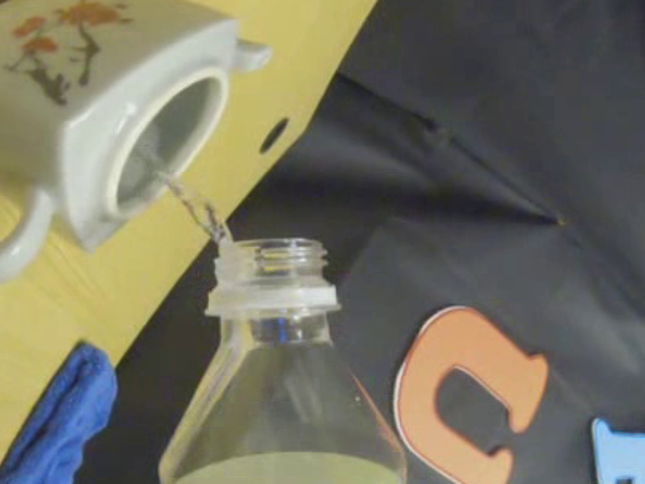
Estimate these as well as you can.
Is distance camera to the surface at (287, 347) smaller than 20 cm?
yes

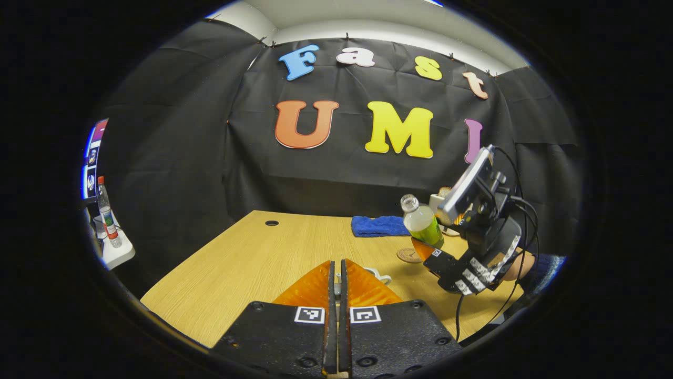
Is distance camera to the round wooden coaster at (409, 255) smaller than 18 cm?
no

